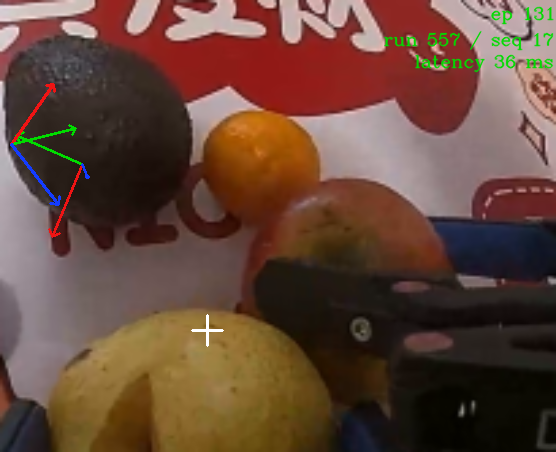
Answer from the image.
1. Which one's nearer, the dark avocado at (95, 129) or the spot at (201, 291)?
The dark avocado at (95, 129).
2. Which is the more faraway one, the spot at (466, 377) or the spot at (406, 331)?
The spot at (406, 331).
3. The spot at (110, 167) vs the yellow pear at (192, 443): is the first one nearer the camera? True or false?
False.
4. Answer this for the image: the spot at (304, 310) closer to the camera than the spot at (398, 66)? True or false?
True.
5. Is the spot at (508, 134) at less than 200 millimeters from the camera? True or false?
False.
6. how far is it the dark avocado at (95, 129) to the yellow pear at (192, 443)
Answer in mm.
Roughly 92 millimeters.
